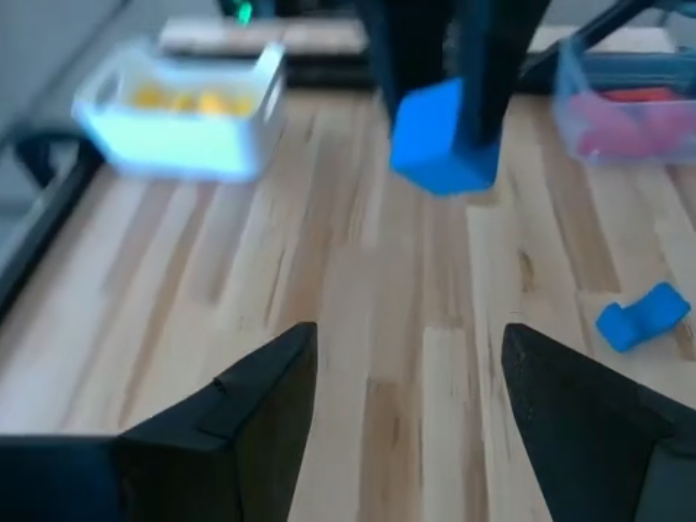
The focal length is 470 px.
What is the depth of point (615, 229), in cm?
45.5
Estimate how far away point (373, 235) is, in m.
0.457
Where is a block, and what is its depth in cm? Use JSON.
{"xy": [628, 325], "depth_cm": 36.1}
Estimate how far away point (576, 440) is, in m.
0.078
